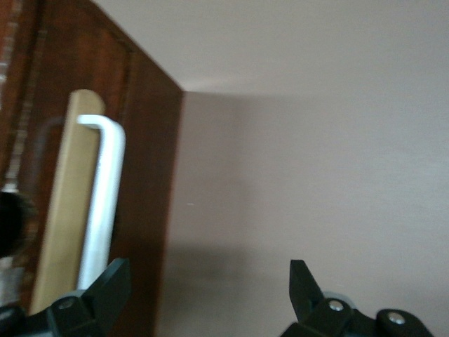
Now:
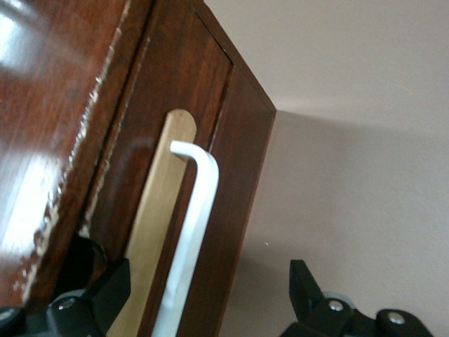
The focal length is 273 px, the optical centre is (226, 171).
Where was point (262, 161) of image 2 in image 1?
[179, 138]
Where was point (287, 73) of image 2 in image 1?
[191, 58]
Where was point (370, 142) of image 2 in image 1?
[262, 108]
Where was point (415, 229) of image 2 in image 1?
[301, 170]
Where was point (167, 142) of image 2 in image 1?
[76, 117]
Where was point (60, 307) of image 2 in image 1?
on the gripper
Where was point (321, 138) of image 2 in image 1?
[225, 110]
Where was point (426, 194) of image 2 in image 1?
[305, 142]
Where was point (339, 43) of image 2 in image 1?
[230, 29]
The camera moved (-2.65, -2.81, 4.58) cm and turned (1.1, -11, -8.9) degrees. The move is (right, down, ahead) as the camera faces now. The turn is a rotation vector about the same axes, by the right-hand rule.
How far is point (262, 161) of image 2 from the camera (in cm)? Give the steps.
In image 1: (179, 138)
Lens distortion: small
Without the rotation = (179, 138) rotated by (-1.1, 11, 8.9) degrees = (237, 141)
Disparity in x = 237 − 262 = -25 px
Pixels from centre = 237 − 226 = 11 px
Depth = (focal length × move right − pixels from centre × move ahead) ÷ disparity = (273 × (-2.65) − 11 × 4.58) ÷ (-25) = (-723.45 − 50.38) ÷ (-25) = -773.83 ÷ (-25) = 31.0 cm
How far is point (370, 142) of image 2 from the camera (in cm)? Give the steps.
In image 1: (262, 108)
Lens distortion: small
Without the rotation = (262, 108) rotated by (-1.1, 11, 8.9) degrees = (326, 121)
Disparity in x = 326 − 370 = -44 px
Pixels from centre = 326 − 226 = 100 px
Depth = (focal length × move right − pixels from centre × move ahead) ÷ disparity = (273 × (-2.65) − 100 × 4.58) ÷ (-44) = (-723.45 − 458) ÷ (-44) = -1181.45 ÷ (-44) = 26.9 cm
